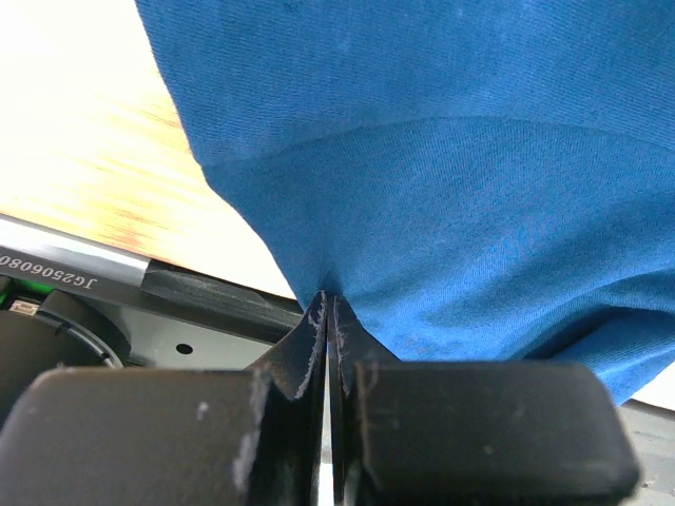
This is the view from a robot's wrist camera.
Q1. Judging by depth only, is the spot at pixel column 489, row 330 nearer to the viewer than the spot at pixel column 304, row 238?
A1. no

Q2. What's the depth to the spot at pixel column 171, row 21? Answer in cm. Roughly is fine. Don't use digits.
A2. nine centimetres

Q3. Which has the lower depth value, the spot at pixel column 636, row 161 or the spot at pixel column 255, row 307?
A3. the spot at pixel column 636, row 161

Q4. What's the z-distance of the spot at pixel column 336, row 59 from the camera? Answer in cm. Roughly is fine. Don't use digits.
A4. ten centimetres

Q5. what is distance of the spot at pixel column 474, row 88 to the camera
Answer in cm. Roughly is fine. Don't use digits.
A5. ten centimetres

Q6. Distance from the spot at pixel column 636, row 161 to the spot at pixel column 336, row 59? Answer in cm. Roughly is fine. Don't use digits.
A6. nine centimetres

